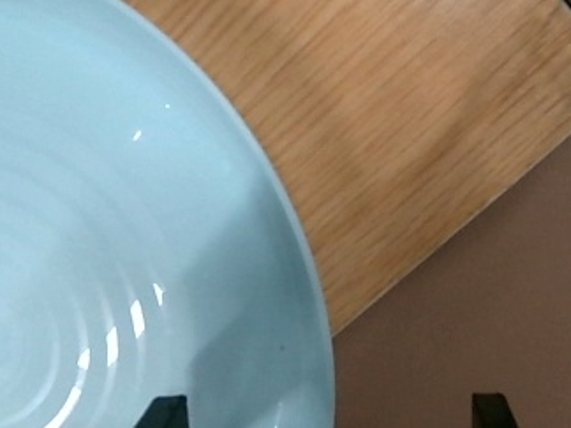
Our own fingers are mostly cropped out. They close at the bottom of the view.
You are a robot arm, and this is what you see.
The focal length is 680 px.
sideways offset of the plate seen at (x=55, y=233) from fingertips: Left 6 centimetres
